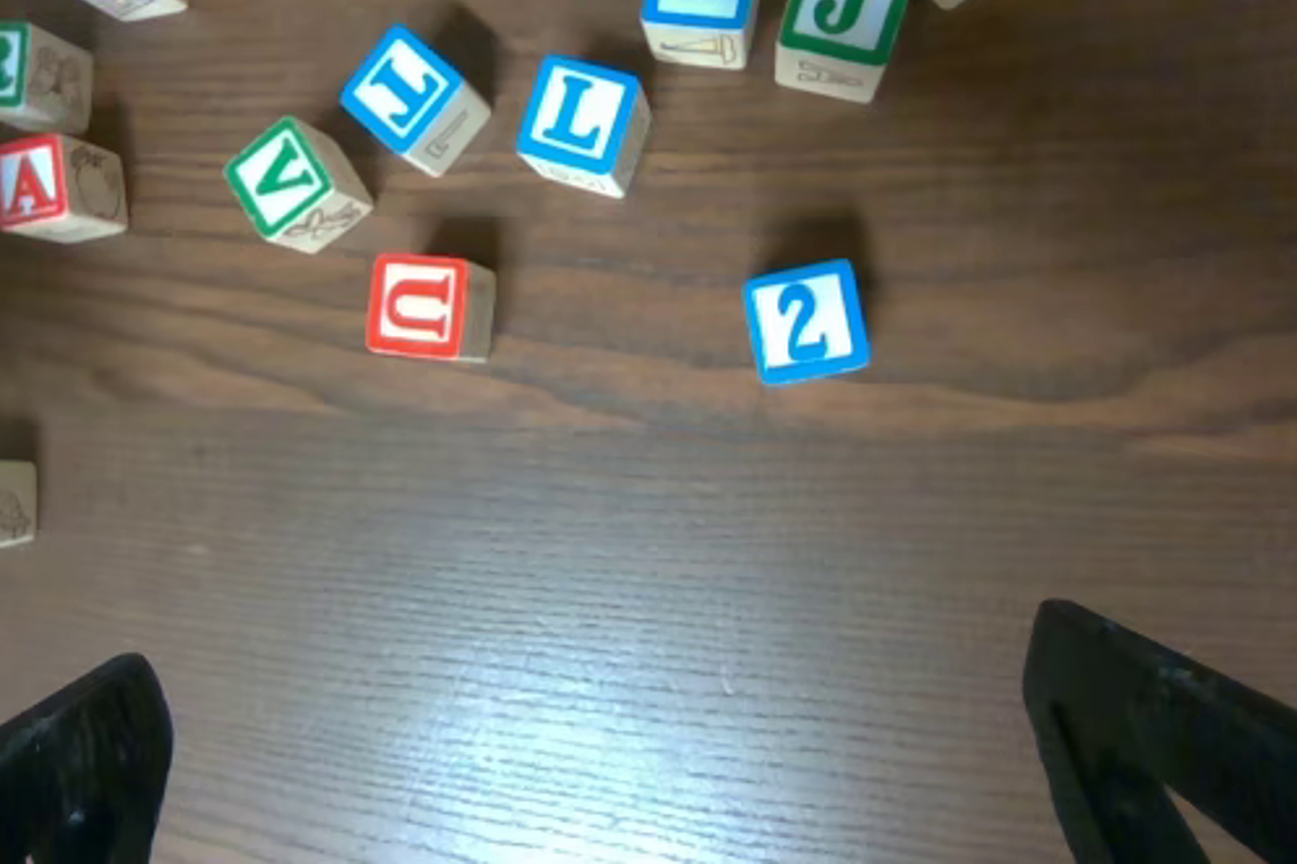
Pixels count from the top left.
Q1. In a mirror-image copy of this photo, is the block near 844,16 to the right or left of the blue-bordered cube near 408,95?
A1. left

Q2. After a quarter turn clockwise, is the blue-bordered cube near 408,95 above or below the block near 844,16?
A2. above

